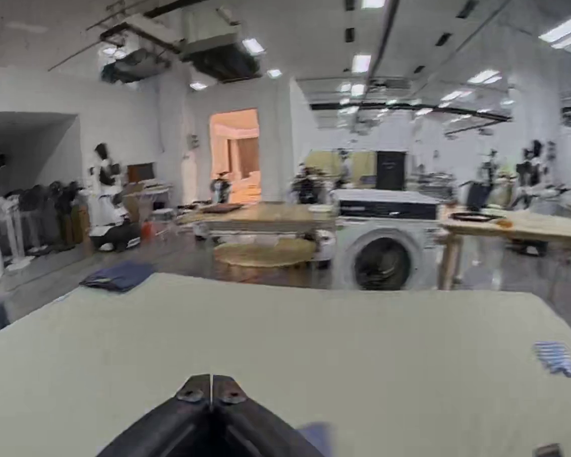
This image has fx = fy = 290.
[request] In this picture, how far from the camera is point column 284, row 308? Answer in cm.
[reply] 95.5 cm
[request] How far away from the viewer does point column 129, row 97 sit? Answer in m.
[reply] 5.222 m
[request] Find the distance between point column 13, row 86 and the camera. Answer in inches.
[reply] 101.5 in
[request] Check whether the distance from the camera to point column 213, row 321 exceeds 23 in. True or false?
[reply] true
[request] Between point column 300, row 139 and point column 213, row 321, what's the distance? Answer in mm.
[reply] 6724 mm
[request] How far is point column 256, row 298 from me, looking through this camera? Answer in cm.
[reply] 102.3 cm
